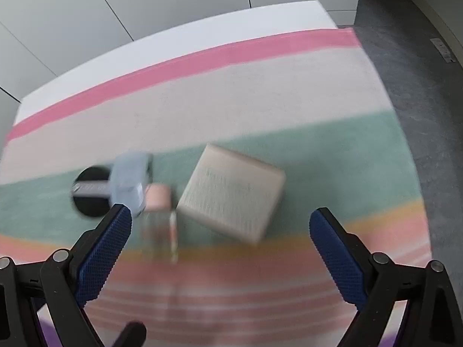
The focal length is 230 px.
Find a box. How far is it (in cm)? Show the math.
Position in the image: (233, 192)
Opposite edges: (216, 229), (248, 156)
Size in pixels = √((248 - 216)² + (229 - 156)²) = 80 px
Real size ≈ 4.4 cm
Distance from the camera = focal length × real size / size in pixels = 230 × 4.4 / 80 = 12.7 cm
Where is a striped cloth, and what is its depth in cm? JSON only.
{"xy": [243, 319], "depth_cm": 13.4}
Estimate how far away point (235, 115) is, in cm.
20.0
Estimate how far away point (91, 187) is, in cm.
19.0
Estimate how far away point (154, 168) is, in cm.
19.9
